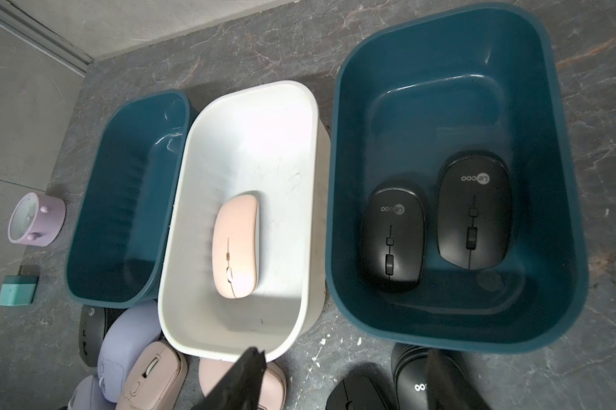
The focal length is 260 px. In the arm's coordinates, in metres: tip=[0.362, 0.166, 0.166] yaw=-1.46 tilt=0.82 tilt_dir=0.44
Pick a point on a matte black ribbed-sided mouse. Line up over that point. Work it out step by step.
Matte black ribbed-sided mouse: at (392, 253)
Where the gripper would land: (390, 332)
Gap right in the picture ≈ -0.002 m
Gap up in the picture ≈ 0.055 m
Picture right, in the arm's axes = (cos(yaw), sin(yaw)) = (cos(-1.46), sin(-1.46)) = (0.111, -0.994)
Picture up, in the arm's axes = (-sin(yaw), cos(yaw)) = (0.994, 0.111)
Move = gap right × picture right + gap up × picture up = -0.002 × (0.111, -0.994) + 0.055 × (0.994, 0.111) = (0.054, 0.008) m
Goal = tip + move = (0.362, 0.166) + (0.054, 0.008) = (0.416, 0.174) m
Distance to move = √(0.054² + 0.008²) = 0.055 m
Lined up already (within 0.02 m)? 0.055 ≥ 0.02, so no
